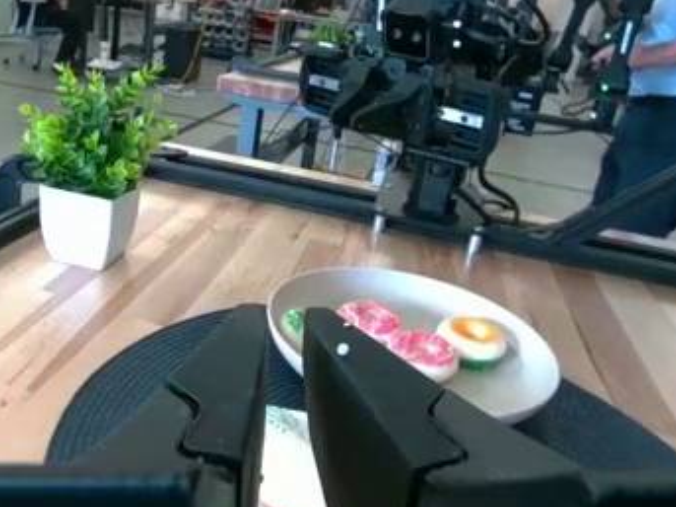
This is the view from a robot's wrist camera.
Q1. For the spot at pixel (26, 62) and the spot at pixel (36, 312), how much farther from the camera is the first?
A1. About 138.2 in

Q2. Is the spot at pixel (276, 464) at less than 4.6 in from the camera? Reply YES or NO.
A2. NO

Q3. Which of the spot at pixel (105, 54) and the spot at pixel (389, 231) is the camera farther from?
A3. The spot at pixel (105, 54)

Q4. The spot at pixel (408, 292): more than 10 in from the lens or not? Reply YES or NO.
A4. YES

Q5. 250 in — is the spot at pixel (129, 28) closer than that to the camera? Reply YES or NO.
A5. YES

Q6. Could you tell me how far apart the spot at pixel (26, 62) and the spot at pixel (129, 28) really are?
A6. About 31.6 in

